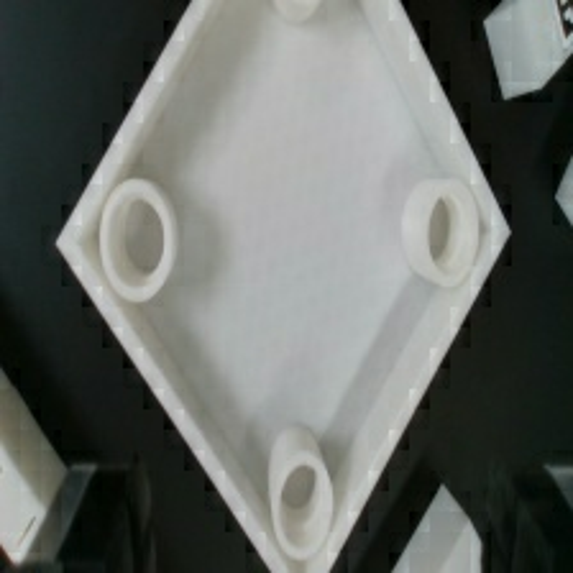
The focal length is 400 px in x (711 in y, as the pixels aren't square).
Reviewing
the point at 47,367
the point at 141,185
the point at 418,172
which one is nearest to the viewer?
the point at 141,185

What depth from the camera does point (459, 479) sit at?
0.854 ft

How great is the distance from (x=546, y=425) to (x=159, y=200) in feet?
0.84

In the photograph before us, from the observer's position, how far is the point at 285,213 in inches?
8.91

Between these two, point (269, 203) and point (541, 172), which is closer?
point (269, 203)

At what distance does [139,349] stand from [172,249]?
3.1 cm

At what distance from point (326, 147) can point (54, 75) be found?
14.1cm

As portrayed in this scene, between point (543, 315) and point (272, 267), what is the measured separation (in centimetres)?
18.0

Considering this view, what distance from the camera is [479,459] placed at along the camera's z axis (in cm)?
26.2

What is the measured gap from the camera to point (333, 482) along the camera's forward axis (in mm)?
240

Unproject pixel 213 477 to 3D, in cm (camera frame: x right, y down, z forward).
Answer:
(-3.9, 5.6, 20.5)

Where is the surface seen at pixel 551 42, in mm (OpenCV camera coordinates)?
(142, -73, 220)

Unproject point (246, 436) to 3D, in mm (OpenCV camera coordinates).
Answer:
(-25, 50, 231)

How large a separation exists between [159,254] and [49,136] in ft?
0.20

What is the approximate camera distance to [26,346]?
21.0 centimetres

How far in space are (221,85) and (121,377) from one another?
0.10 metres

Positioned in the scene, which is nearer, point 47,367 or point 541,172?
point 47,367

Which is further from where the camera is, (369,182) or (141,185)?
(369,182)

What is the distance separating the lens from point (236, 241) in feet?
0.73

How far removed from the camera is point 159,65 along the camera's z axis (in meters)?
0.19

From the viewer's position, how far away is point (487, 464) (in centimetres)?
26.3

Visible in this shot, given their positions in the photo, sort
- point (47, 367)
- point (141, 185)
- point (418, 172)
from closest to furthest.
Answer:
point (141, 185), point (47, 367), point (418, 172)

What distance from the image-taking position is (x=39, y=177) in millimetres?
205
